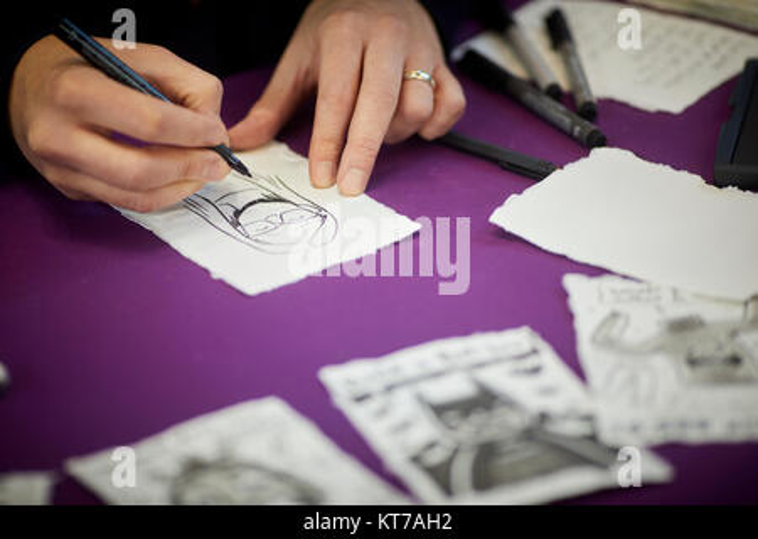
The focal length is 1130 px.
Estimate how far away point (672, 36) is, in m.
0.760
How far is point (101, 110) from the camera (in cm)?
50.6
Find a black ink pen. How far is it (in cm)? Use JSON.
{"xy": [125, 76], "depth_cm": 52.7}
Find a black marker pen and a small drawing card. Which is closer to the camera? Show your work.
Black marker pen: pixel (531, 98), depth ≈ 66.7 cm
Small drawing card: pixel (480, 421), depth ≈ 45.1 cm
Comparison: 45.1 < 66.7
Closer to the camera: small drawing card
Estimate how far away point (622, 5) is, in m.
0.809
